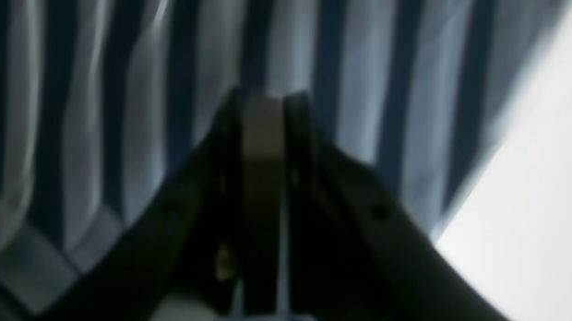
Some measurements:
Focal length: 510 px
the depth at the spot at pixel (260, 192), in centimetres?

9.2 centimetres

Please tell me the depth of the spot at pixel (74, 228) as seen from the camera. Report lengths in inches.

7.9 inches

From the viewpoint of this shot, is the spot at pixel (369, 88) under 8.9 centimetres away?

nope

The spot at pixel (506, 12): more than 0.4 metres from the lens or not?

nope

